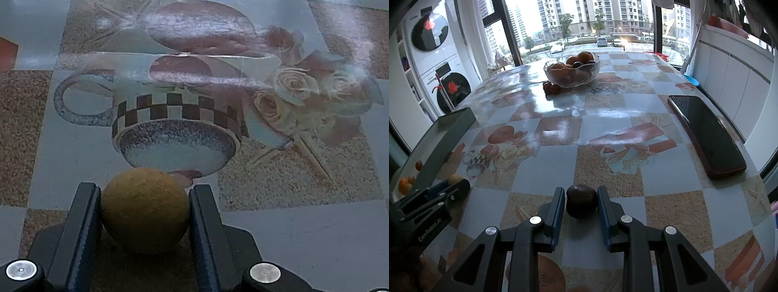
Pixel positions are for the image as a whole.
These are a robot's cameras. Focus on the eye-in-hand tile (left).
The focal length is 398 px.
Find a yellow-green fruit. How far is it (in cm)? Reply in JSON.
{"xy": [146, 217], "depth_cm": 10.6}
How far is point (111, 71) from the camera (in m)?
0.171
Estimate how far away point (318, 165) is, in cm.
14.2
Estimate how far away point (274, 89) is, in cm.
16.7
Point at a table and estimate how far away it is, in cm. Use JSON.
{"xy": [303, 222], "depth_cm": 12.7}
